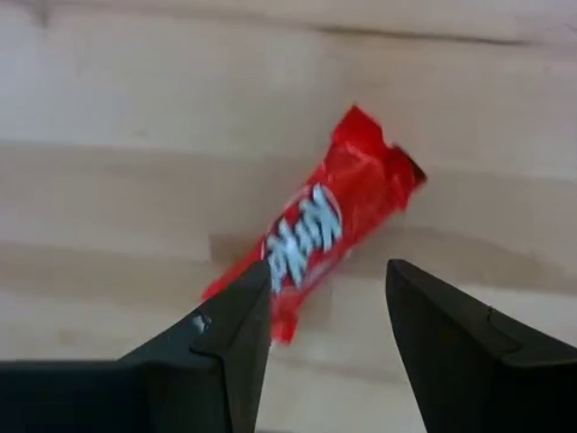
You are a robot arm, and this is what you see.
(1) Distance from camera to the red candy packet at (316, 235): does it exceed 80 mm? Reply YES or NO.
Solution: YES
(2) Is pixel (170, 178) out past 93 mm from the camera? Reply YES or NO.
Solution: YES
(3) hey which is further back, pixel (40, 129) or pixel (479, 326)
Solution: pixel (40, 129)
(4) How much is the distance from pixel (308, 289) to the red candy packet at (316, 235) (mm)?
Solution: 25
